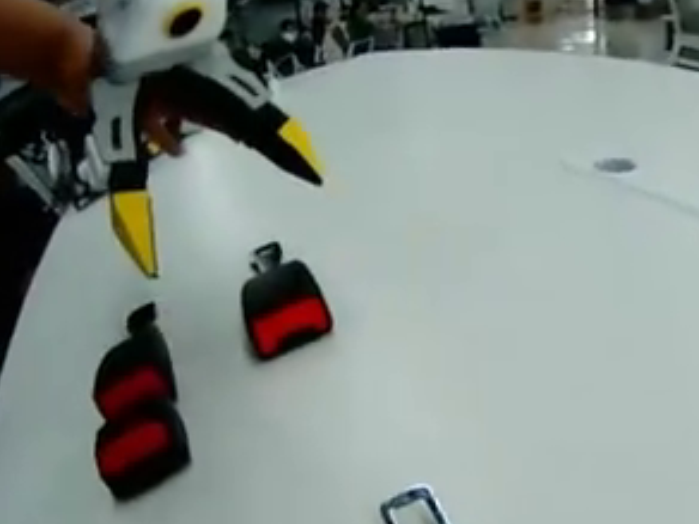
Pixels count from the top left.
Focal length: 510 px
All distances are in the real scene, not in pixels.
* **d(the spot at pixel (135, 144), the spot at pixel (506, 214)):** 10.8 inches
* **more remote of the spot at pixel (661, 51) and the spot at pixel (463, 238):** the spot at pixel (661, 51)
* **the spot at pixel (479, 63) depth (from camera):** 44.1 inches
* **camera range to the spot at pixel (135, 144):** 11.1 inches
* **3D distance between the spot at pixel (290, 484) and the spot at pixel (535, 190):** 12.5 inches
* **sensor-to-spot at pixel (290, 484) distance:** 8.4 inches
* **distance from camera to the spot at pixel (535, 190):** 16.2 inches
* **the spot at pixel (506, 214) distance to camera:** 15.0 inches
